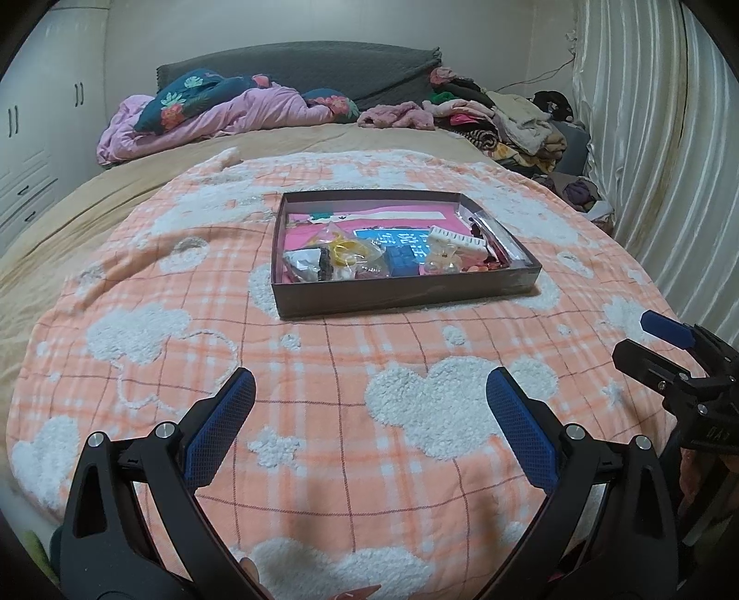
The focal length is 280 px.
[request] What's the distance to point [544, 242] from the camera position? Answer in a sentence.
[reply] Point [544, 242] is at a depth of 428 mm.
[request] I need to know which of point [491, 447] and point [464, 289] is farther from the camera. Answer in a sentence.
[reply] Given point [491, 447] and point [464, 289], the farther one from the lens is point [464, 289].
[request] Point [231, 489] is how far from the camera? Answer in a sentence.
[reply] Measured from the camera, point [231, 489] is 139 mm away.
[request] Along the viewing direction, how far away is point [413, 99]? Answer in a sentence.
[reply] Seen from the camera, point [413, 99] lies at a depth of 1695 mm.
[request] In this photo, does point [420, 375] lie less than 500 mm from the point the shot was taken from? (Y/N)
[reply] Y
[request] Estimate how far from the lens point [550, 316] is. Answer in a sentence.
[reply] In camera coordinates, point [550, 316] has a depth of 283 mm.
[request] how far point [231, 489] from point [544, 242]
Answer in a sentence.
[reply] The segment joining point [231, 489] and point [544, 242] has a length of 541 mm.
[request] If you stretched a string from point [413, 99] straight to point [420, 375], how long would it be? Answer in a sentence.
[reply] The distance from point [413, 99] to point [420, 375] is 2100 mm.
